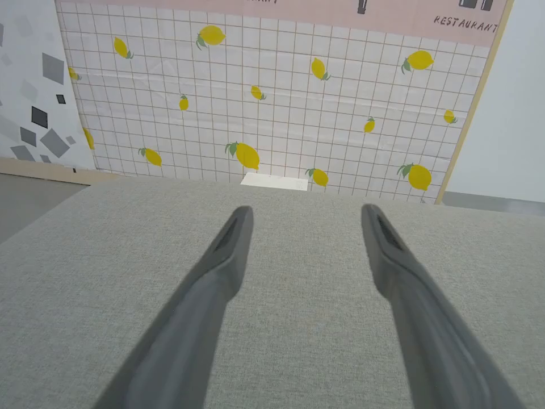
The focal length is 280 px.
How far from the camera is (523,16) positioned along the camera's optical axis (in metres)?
0.77

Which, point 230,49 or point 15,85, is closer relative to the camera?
point 230,49

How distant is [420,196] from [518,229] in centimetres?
58.0

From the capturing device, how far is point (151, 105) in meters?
0.94

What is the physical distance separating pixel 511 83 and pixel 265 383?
47.74 inches

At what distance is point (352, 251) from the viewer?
0.32 m

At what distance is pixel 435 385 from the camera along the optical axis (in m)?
0.06

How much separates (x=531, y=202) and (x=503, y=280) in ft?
3.86

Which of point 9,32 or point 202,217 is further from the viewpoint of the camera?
point 9,32

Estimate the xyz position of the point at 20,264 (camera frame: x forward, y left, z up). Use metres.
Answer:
(0.305, 0.264, -0.063)

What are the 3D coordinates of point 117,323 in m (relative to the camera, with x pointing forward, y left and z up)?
(0.238, 0.126, -0.097)

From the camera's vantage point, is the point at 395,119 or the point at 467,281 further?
the point at 395,119

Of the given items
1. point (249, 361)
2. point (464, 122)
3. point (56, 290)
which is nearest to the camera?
point (249, 361)

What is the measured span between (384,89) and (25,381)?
910mm

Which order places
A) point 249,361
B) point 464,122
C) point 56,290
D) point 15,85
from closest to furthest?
1. point 249,361
2. point 56,290
3. point 464,122
4. point 15,85

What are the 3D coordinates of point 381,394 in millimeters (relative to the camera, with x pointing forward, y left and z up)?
(190, -76, -134)

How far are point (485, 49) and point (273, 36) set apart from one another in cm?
59.7

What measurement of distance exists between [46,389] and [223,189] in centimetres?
31.1

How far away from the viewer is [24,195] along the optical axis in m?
1.11

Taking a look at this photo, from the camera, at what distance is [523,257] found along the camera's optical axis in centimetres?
31.6

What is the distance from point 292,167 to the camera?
3.195 feet

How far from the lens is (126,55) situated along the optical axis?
86.3cm

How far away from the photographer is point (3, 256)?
12.47 inches
